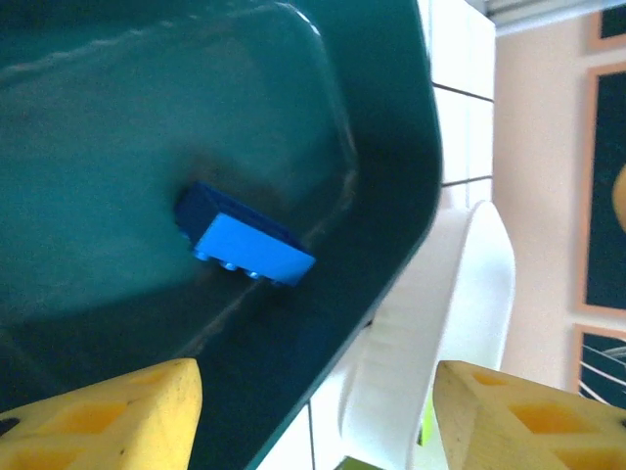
### Assuming grippers parked at each side edge of the image and the closer one picks things up, will the right gripper pick up the dark teal plastic tray near (117, 117)?
No

### Which way should the dark teal plastic tray near (117, 117) slide to get farther from the centre of the photo, right or left?
Left

